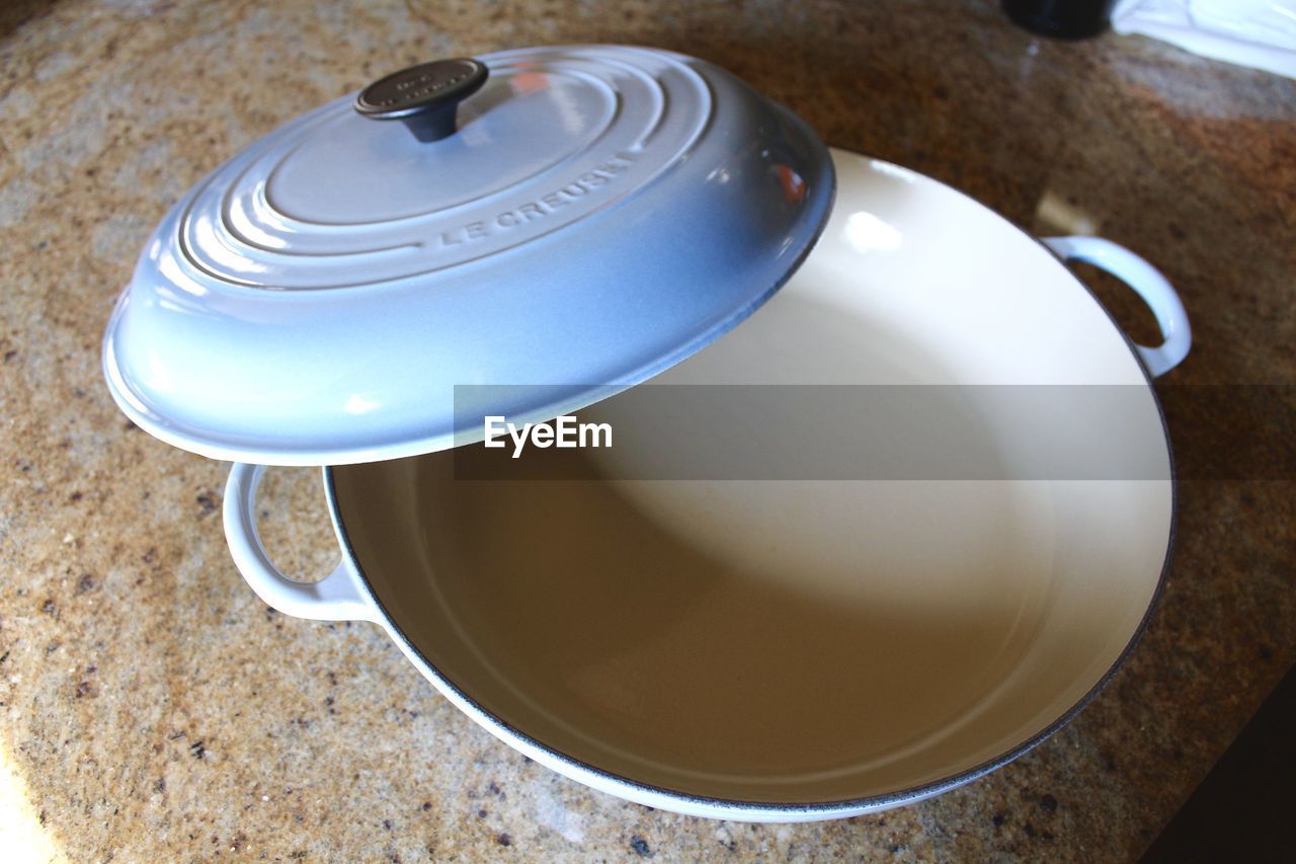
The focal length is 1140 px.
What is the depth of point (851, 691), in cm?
43.1
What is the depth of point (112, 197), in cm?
62.4
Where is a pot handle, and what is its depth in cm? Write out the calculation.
Position in the image: (271, 578)
Edges: (225, 502), (371, 620)
Span in the image = sqrt((371 - 225)^2 + (620 - 502)^2) = 188 px
Real span: about 6.7 cm
Distance from the camera = focal length * real span / span in the image = 1140 * 6.7 / 188 = 40.6 cm
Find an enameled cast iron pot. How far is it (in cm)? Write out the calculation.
Position in the image: (758, 571)
Edges: (237, 563), (1170, 485)
Span in the image = sqrt((1170 - 237)^2 + (563 - 485)^2) = 936 px
Real span: about 37.5 cm
Distance from the camera = focal length * real span / span in the image = 1140 * 37.5 / 936 = 45.7 cm
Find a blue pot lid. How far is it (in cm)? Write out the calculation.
Position in the image: (462, 253)
Edges: (104, 362), (824, 149)
Span in the image = sqrt((824 - 104)^2 + (362 - 149)^2) = 751 px
Real span: about 26.3 cm
Distance from the camera = focal length * real span / span in the image = 1140 * 26.3 / 751 = 39.9 cm
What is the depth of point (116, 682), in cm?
44.7
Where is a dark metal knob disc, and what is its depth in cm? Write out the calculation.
Position in the image: (424, 95)
Edges: (356, 110), (489, 75)
Span in the image = sqrt((489 - 356)^2 + (110 - 75)^2) = 138 px
Real span: about 5.1 cm
Distance from the camera = focal length * real span / span in the image = 1140 * 5.1 / 138 = 42.1 cm
